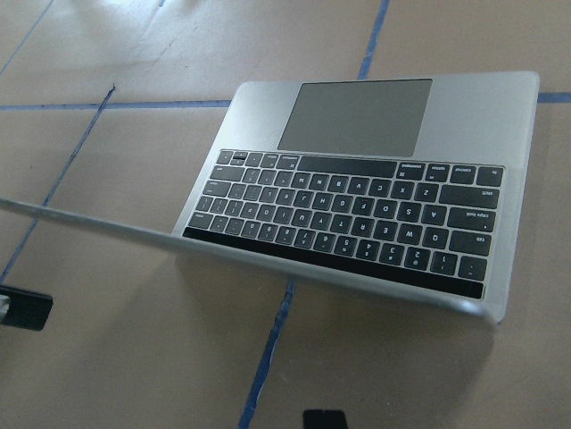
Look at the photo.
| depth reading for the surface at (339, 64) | 449 mm |
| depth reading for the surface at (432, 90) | 373 mm |
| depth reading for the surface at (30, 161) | 630 mm |
